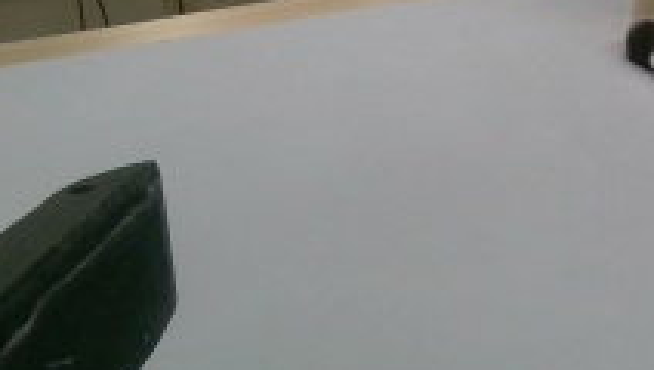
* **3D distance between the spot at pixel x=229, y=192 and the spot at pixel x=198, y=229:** 2.8 centimeters
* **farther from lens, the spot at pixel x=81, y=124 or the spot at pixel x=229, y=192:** The spot at pixel x=81, y=124
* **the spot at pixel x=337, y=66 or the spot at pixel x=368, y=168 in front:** The spot at pixel x=368, y=168
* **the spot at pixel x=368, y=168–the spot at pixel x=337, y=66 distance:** 11.5 centimeters
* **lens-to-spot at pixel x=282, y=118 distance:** 36.7 centimeters
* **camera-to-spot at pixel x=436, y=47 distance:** 44.0 centimeters
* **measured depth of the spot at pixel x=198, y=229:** 29.1 centimeters
